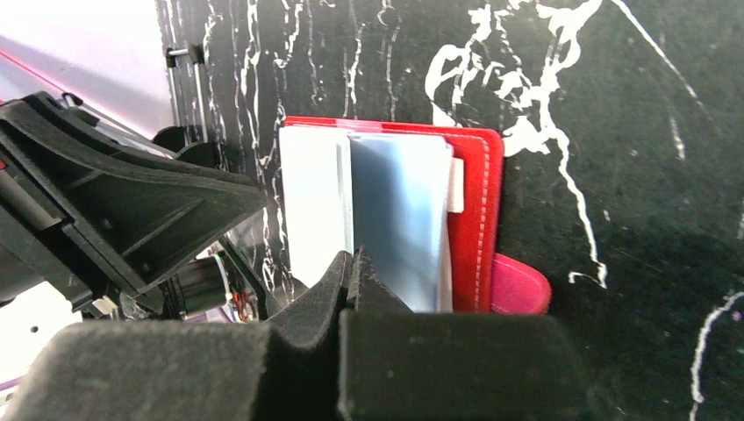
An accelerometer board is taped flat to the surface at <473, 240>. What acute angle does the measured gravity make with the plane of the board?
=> 83°
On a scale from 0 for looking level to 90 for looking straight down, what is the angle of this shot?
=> 34°
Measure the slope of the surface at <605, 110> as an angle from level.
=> 0°
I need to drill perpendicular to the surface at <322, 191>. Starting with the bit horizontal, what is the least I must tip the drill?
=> 86°
